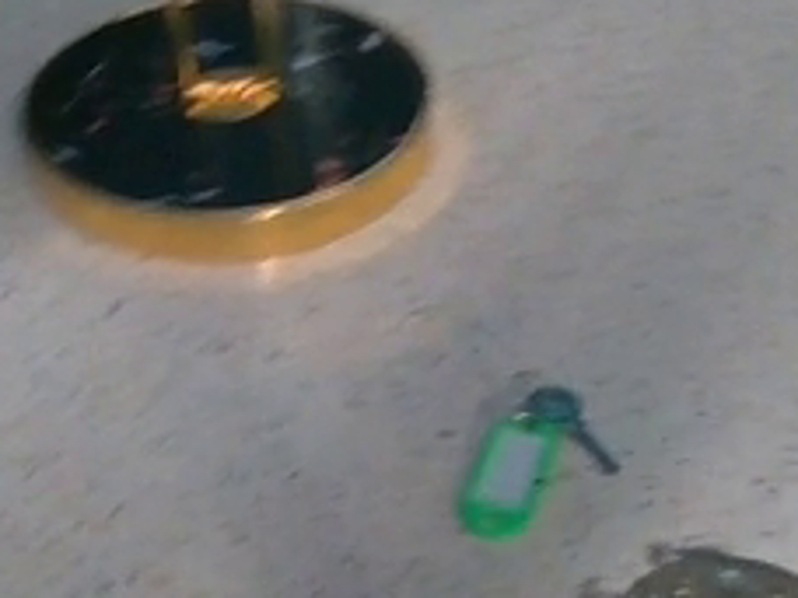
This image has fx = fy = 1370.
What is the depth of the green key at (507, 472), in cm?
45.7
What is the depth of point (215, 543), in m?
0.398
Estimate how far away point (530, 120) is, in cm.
55.6
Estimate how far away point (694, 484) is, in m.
0.423
